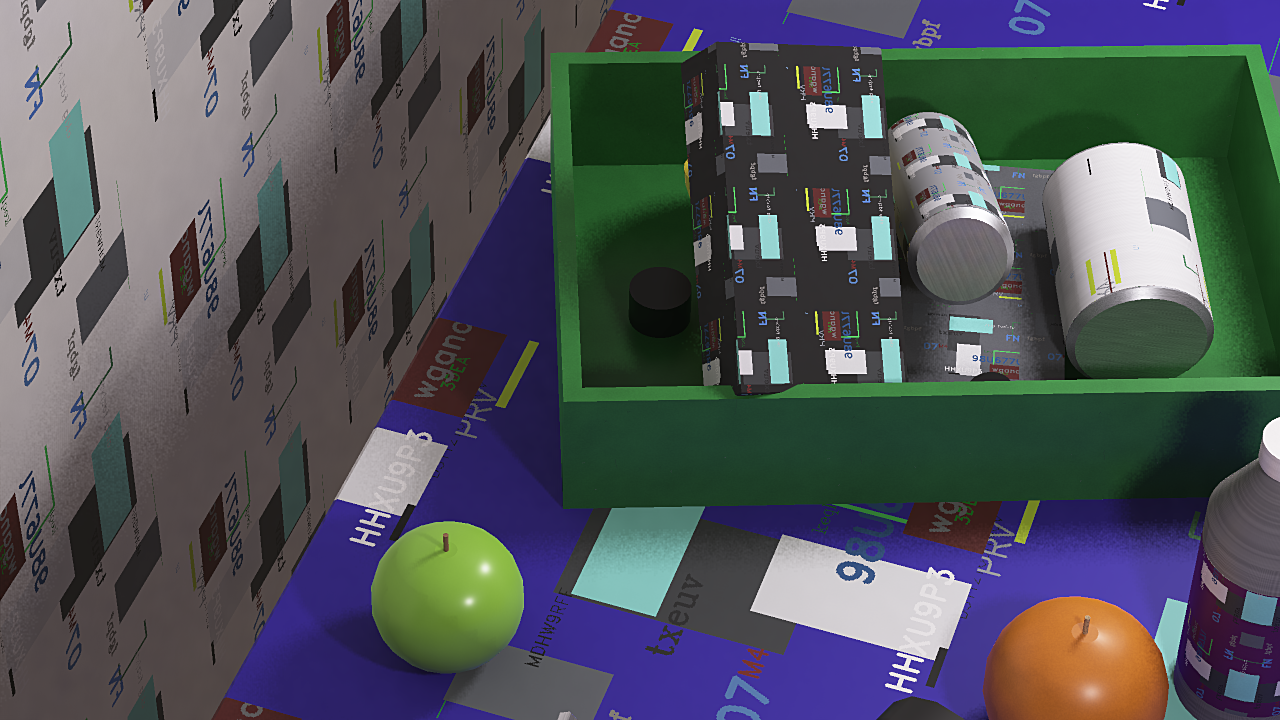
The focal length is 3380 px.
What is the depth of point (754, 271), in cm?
162.3
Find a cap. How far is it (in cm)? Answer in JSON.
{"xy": [660, 302], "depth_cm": 173.5}
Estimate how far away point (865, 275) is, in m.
1.646
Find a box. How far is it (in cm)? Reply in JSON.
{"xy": [792, 216], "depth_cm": 163.5}
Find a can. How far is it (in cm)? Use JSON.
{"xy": [946, 211], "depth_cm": 165.3}
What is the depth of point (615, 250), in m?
1.792
